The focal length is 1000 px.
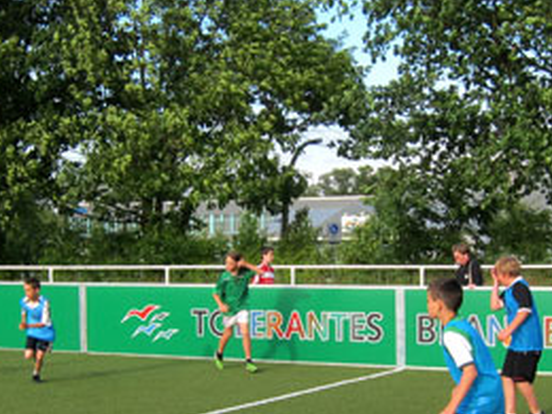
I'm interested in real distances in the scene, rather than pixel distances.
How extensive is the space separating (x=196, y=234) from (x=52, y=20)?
813 cm

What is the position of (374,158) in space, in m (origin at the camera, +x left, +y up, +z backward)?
(-2.72, 1.33, -27.45)

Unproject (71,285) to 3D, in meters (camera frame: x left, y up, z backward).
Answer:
(3.54, -1.37, -17.42)

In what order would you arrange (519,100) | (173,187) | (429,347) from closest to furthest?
(429,347)
(519,100)
(173,187)

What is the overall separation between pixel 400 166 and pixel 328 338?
514 inches

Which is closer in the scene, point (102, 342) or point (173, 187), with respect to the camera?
point (102, 342)

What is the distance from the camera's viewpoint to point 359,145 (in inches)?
1086

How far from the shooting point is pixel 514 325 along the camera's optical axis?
8.80m

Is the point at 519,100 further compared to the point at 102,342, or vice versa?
the point at 519,100

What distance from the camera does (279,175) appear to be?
100 ft

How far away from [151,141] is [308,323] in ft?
49.7

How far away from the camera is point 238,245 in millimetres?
27645

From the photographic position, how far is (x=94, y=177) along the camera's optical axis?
2974 centimetres

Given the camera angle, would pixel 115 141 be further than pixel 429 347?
Yes

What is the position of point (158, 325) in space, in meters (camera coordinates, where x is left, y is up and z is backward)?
(1.92, -1.95, -16.35)

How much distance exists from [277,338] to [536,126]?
1140 cm

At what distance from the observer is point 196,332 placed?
15.9m

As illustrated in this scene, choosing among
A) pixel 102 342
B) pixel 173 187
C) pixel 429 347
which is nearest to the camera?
pixel 429 347

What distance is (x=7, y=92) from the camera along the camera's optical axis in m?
30.9

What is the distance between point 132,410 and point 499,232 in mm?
16759

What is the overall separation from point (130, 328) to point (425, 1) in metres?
13.3

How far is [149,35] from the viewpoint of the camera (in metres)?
30.2

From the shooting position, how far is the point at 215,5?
30.7 metres
